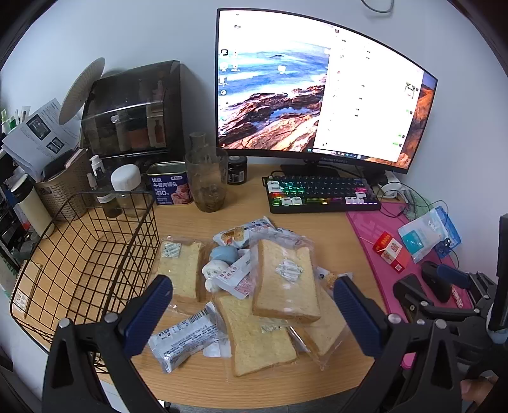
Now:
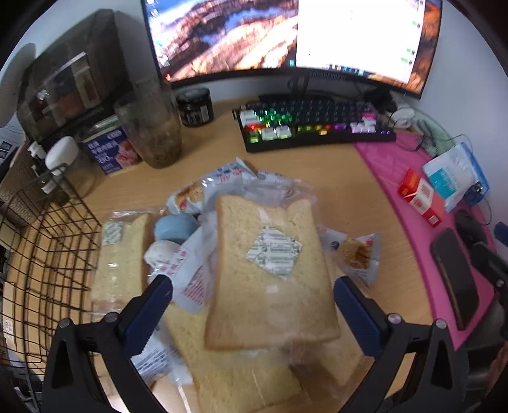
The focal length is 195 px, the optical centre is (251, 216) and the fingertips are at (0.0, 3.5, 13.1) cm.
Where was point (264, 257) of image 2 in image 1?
[284, 272]
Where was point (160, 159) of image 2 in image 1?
[210, 206]
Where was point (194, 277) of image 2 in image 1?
[240, 281]
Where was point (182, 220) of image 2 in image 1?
[231, 250]
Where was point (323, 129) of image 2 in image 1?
[325, 200]
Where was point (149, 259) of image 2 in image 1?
[207, 270]
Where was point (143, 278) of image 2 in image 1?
[197, 282]
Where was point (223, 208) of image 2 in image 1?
[264, 246]
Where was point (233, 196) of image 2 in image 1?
[269, 241]
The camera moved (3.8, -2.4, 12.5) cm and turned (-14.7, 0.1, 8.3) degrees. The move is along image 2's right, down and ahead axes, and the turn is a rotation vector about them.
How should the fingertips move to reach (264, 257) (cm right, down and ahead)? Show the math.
In image 1: (284, 272)
Lens distortion: small
Corrected for the turn = (284, 272) rotated by (14.7, -0.1, -8.3) degrees = (286, 216)
Shift in y = 216 - 257 = -41 px
Pixels from centre = 216 - 216 = 0 px
Depth = (focal length * move down - pixels from centre * move ahead) / shift = (195 * (-2.4) - 0 * 12.5) / (-41) = (-468 - 0) / (-41) = -468 / (-41) = 11.4 cm
Right of the camera = (x - centre x) * depth / focal length = (264 - 251) * 11.4 / 195 = 0.8 cm
Down from the camera = (y - centre y) * depth / focal length = (257 - 216) * 11.4 / 195 = 2.4 cm
From the fingertips = (right, down, depth) - fingertips = (0.8, 2.4, 11.4) - (0.0, 3.5, 13.1) = (0.8, -1.1, -1.7) cm
Between the fingers? maybe
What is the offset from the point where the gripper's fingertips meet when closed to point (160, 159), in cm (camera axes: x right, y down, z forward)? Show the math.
In image 1: (210, 206)
Lens distortion: too large to triangulate
Depth by eye ≈ 26.4 cm
Right of the camera ≈ -13.8 cm
Down from the camera ≈ -8.7 cm
From the fingertips = (right, down, depth) - fingertips = (-13.8, -8.7, 26.4) - (0.0, 3.5, 13.1) = (-13.8, -12.2, 13.3) cm
Between the fingers? no
